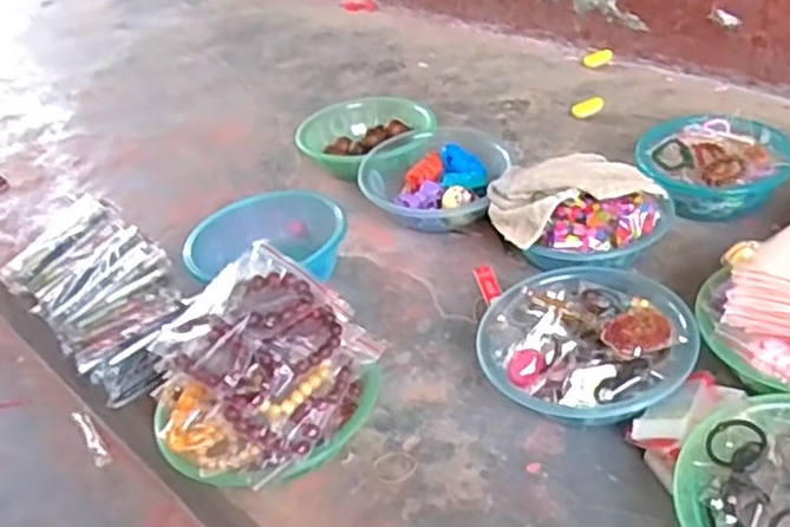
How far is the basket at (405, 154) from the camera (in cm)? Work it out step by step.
Endpoints: (358, 167), (509, 167)
True size ≈ 23.6 cm
Size in the image = 509 − 358 = 151 px
Focal length ≈ 790 px
Distance from the camera = focal length × true size ÷ size in the image = 790 × 23.6 ÷ 151 = 123.5 cm
